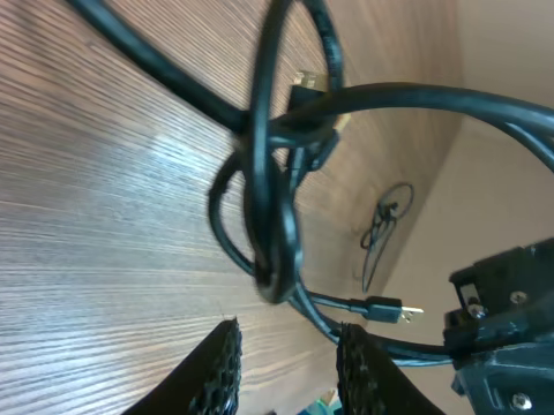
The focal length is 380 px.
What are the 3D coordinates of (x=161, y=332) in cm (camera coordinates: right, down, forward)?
(-9.6, 10.4, 31.6)

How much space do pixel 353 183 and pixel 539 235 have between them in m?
0.598

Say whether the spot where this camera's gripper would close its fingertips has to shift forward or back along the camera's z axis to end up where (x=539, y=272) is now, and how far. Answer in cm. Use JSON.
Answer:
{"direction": "forward", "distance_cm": 7.9}

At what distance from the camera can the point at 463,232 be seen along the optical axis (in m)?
0.904

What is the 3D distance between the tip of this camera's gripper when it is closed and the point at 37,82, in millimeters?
167

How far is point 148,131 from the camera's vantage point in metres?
0.231

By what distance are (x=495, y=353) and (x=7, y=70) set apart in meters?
0.228

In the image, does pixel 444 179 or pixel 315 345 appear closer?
pixel 315 345

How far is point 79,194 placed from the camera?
21.3 centimetres

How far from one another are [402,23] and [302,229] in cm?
27.8

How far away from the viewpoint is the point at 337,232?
1.769 feet

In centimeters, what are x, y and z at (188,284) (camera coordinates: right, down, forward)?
(-7.4, 6.5, 31.9)

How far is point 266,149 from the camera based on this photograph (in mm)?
93

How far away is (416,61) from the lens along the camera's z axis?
526 millimetres

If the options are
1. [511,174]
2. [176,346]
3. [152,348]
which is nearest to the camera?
[152,348]

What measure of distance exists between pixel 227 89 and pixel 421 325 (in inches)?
32.40

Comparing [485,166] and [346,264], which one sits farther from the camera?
[485,166]

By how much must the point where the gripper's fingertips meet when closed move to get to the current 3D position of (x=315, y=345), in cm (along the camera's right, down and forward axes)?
(6.6, 21.5, 57.6)

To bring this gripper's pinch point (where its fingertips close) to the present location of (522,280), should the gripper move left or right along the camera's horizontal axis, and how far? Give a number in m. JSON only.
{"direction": "right", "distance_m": 0.118}

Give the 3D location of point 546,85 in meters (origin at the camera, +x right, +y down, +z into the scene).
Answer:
(0.497, -0.225, 0.659)

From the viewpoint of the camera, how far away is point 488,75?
71.6 cm

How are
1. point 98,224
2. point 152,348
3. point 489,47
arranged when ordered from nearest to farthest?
point 98,224
point 152,348
point 489,47

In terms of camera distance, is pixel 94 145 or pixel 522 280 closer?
pixel 522 280

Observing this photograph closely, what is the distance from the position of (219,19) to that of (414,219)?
78.8 centimetres

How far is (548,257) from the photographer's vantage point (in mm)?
175

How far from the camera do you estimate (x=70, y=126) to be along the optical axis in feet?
0.640
